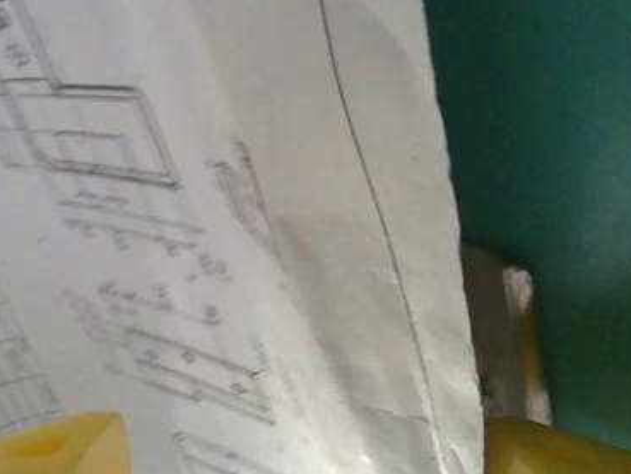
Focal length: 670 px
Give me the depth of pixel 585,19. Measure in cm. 6.6 cm
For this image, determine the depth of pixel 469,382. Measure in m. 0.088 m
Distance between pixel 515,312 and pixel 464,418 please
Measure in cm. 1.6 cm
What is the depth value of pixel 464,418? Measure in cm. 9.1 cm
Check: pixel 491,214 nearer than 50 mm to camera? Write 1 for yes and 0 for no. 0
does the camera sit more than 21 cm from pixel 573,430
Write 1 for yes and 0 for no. 0
